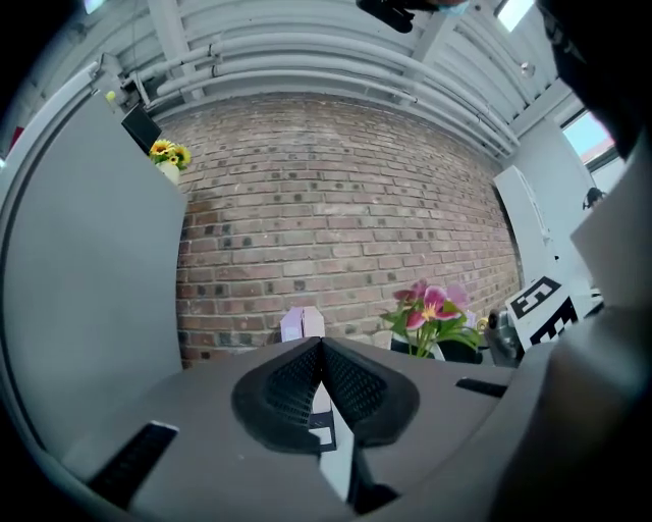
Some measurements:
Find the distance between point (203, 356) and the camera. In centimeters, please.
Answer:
42.6
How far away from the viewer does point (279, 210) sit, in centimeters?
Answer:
58.5
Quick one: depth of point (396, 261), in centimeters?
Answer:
61.9
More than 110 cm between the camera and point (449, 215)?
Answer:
nope
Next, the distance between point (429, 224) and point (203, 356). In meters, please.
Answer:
1.164
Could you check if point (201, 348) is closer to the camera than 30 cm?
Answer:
nope
